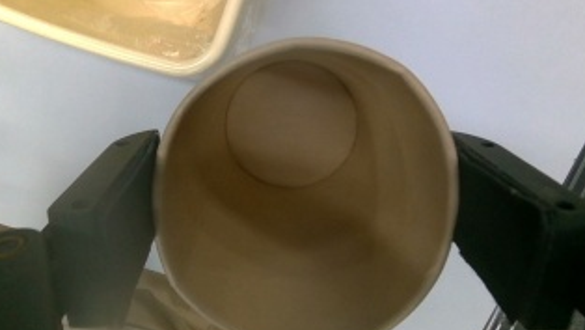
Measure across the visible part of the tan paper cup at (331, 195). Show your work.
Actual span ≈ 6.1 cm
Edge pixels: (155, 195), (455, 195)
Span in pixels = 455 - 155 = 300 px
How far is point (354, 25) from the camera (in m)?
0.351
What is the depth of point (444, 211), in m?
0.082
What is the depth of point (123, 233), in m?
0.073
